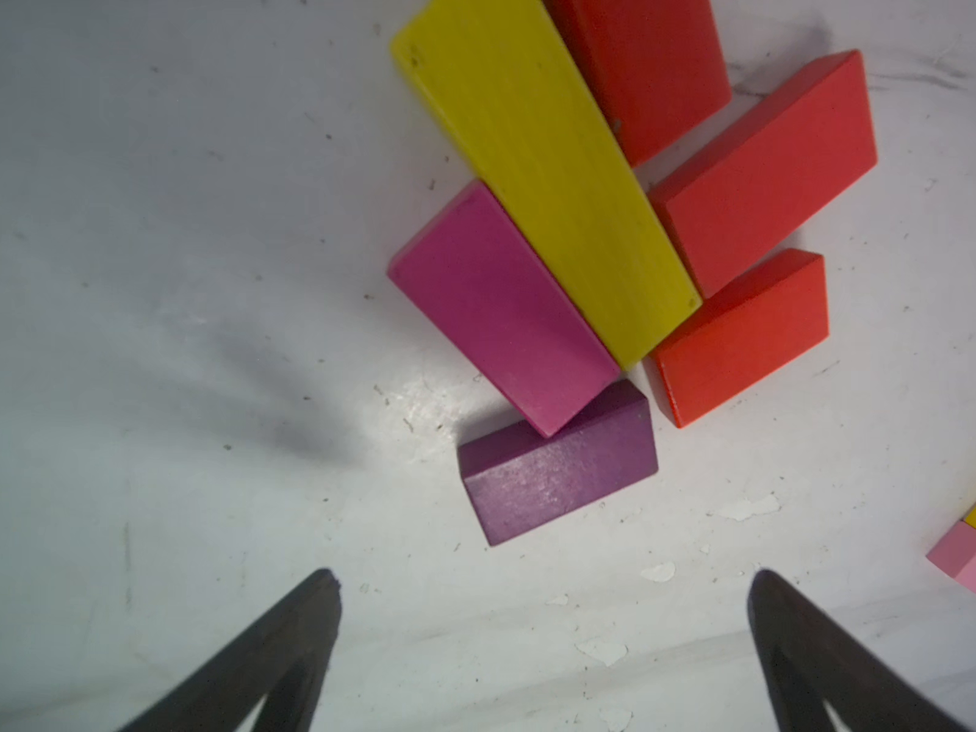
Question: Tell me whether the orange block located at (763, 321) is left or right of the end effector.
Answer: right

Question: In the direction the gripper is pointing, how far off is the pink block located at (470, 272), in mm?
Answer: 30

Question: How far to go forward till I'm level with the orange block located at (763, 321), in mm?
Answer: 53

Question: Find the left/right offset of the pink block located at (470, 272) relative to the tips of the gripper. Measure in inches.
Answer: 0.7 to the left

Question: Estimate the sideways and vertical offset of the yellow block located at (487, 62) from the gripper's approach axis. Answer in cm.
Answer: 1.2 to the left and 10.0 up

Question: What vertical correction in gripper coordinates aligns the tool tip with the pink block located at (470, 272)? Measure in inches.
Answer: 2.5 up

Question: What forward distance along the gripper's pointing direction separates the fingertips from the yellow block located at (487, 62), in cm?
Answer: 3.4

